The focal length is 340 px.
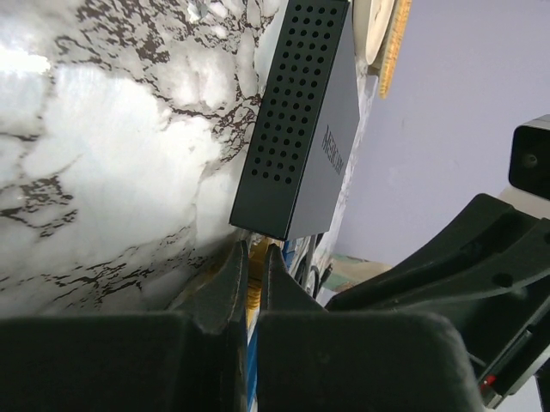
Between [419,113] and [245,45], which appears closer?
[245,45]

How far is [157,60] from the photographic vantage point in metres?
0.08

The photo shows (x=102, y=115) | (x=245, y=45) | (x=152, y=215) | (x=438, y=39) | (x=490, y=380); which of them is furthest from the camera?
(x=438, y=39)

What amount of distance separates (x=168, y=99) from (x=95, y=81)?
0.02 metres

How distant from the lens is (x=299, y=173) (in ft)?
0.44

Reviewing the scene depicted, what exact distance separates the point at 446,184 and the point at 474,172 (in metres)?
0.06

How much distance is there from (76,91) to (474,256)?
18.8cm

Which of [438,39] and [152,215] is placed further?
[438,39]

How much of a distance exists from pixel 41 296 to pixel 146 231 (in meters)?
0.03

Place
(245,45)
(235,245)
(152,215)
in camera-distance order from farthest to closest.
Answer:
(235,245), (245,45), (152,215)

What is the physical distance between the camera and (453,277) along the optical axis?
159 millimetres

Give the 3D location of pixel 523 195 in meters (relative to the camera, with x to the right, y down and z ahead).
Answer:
(0.150, -0.009, 0.203)

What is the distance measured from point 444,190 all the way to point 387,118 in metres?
0.19

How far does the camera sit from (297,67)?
136mm

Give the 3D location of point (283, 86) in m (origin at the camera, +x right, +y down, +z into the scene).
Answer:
(0.002, -0.051, 0.138)

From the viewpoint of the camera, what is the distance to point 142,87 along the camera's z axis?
0.07 meters

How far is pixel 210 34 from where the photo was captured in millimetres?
93

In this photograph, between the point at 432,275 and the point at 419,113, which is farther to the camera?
the point at 419,113

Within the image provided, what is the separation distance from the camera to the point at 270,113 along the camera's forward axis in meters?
0.14

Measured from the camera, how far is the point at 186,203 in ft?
0.35

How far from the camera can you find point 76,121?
0.201 ft

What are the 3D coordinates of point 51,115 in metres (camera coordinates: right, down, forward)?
(-0.038, -0.016, 0.056)

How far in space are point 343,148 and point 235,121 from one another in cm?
11.6
